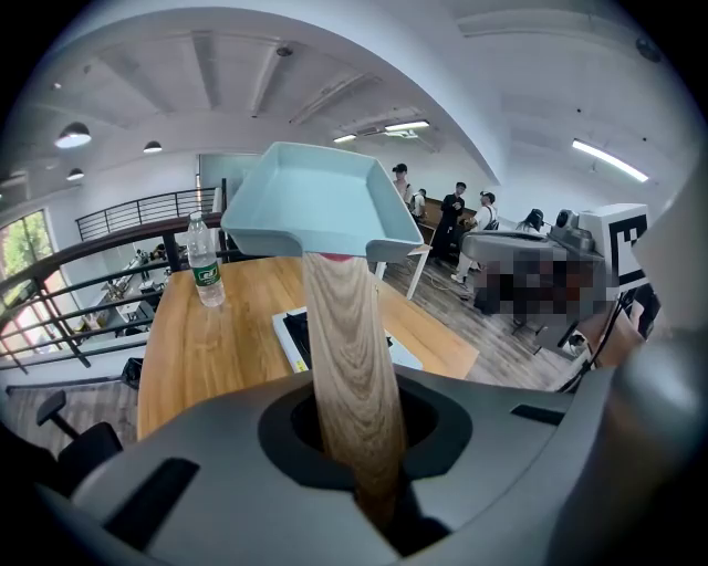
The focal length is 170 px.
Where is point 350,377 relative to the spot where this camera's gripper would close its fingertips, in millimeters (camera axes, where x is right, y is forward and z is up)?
(-10, -38, 8)

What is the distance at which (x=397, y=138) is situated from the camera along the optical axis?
13.558 feet

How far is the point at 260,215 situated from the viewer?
0.515ft

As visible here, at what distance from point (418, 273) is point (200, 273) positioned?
197.3 cm

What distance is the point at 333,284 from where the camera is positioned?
9.9cm

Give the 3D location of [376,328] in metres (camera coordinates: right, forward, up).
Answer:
(0.013, 0.090, -0.026)

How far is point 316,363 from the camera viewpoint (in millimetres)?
73

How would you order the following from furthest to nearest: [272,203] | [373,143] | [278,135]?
1. [373,143]
2. [278,135]
3. [272,203]

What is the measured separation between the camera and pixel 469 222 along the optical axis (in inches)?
97.95

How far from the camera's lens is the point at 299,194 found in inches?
7.51

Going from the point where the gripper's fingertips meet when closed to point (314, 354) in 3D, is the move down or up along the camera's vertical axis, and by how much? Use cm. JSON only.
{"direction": "up", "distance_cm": 1.8}

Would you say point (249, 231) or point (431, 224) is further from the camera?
point (431, 224)

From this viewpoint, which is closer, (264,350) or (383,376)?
(383,376)

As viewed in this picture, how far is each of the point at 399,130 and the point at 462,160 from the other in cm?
167.2

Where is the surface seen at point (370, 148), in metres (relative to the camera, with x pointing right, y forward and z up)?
(0.568, 4.948, 4.646)

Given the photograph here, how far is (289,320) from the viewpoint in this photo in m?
0.42

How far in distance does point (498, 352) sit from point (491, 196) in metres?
2.44

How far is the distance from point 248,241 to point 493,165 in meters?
3.59

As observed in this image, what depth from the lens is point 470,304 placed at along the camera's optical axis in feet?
7.47

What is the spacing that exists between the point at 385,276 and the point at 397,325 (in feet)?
6.82

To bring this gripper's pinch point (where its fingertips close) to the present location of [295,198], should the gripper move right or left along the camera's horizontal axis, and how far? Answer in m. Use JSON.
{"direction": "left", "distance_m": 0.078}

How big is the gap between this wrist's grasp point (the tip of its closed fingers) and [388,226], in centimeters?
14.4

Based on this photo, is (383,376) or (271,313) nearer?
(383,376)

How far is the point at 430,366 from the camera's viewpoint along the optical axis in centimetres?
44.9

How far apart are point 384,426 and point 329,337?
53mm

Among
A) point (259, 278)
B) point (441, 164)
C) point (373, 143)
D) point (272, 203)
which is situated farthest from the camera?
point (373, 143)

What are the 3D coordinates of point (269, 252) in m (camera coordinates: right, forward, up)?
(-0.074, 0.137, 0.025)
